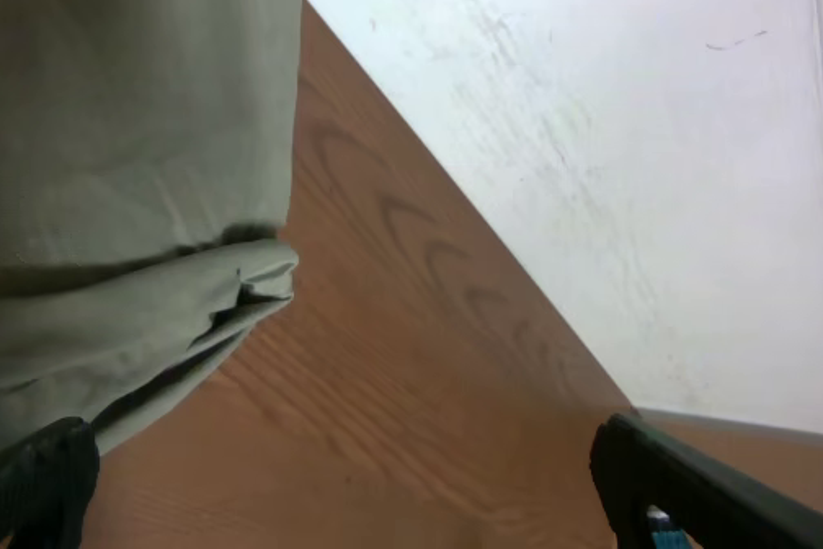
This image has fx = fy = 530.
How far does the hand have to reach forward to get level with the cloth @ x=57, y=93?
143 millimeters

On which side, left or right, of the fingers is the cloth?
left

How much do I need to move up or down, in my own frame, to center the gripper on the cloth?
up 38 millimeters

